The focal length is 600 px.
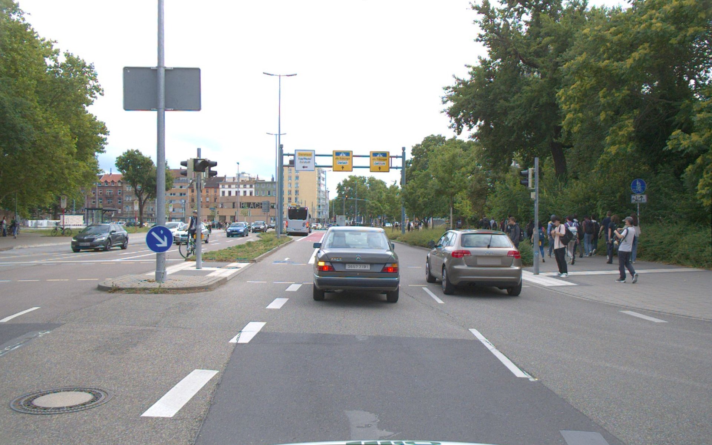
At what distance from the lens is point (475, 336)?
326 inches

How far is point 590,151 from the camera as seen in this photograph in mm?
27279

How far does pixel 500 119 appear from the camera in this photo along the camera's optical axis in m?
41.8

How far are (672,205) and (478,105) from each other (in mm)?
18285

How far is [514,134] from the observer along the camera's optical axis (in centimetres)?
3742

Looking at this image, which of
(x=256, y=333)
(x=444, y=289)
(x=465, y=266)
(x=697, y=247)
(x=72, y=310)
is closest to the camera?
(x=256, y=333)

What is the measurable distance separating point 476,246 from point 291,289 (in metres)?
4.17

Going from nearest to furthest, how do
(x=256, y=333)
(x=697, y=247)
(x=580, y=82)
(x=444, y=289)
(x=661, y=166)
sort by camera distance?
(x=256, y=333) → (x=444, y=289) → (x=697, y=247) → (x=580, y=82) → (x=661, y=166)

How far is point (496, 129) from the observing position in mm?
41541

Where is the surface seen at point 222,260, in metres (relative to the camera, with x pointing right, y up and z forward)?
(-4.85, -1.38, 20.79)

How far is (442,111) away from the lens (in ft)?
142

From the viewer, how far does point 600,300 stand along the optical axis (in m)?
12.9

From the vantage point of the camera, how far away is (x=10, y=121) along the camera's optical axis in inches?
1370

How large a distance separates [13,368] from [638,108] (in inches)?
1127

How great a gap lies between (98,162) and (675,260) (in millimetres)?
51760

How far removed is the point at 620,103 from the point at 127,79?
23270 mm

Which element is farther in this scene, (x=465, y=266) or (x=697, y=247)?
(x=697, y=247)

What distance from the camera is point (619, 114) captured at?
2872 cm

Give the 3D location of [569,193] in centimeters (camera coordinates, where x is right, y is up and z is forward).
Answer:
(1151, 138, 3326)

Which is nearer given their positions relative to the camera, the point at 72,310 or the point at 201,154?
the point at 72,310

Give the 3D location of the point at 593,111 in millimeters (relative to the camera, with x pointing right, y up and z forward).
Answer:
(9751, 4292, 25213)

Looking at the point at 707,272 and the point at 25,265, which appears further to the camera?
the point at 25,265

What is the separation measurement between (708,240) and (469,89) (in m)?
23.9
